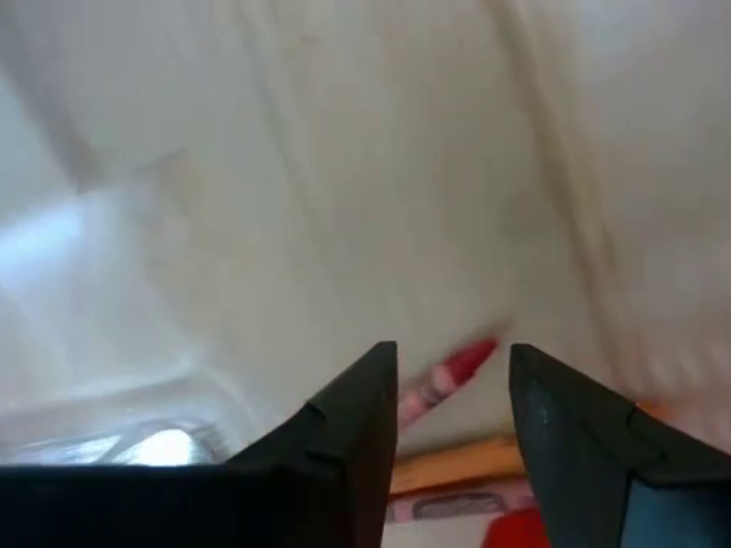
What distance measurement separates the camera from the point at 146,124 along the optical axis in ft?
0.42

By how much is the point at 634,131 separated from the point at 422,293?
0.06 m

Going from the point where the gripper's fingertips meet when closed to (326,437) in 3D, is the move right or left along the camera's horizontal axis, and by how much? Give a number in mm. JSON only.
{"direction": "left", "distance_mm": 25}

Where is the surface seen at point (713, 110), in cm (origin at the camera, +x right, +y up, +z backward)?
(7.2, 3.4, -9.5)

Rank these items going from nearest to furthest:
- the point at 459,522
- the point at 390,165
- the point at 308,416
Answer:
1. the point at 308,416
2. the point at 390,165
3. the point at 459,522

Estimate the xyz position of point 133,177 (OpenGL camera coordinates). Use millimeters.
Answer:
(-60, 25, -135)

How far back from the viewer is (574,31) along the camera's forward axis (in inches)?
3.81

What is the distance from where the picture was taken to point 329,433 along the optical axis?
6.6 centimetres

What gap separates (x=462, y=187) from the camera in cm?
11.4

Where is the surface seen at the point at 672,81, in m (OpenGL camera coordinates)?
(0.063, 0.040, -0.095)

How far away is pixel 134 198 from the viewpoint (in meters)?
0.14

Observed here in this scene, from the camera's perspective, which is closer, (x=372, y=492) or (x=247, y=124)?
(x=372, y=492)

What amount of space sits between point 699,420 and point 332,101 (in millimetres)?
122

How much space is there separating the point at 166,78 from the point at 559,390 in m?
0.11

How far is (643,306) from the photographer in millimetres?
113

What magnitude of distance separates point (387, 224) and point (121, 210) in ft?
0.24

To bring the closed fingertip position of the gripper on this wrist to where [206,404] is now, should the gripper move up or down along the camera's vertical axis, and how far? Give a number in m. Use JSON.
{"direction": "down", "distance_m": 0.021}

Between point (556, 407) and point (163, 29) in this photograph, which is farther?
point (163, 29)

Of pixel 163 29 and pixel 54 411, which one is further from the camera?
pixel 54 411

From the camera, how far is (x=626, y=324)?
11.6 centimetres

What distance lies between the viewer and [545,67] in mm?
101

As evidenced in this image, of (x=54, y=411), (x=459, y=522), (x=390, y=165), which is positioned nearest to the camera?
(x=390, y=165)

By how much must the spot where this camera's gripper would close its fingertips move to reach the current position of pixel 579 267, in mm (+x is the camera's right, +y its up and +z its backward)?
(31, 22, -6)

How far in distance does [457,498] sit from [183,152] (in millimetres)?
121

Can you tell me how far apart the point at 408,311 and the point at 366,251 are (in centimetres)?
1.9

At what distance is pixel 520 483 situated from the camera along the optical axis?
0.14 m

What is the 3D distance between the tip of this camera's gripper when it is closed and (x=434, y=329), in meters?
0.02
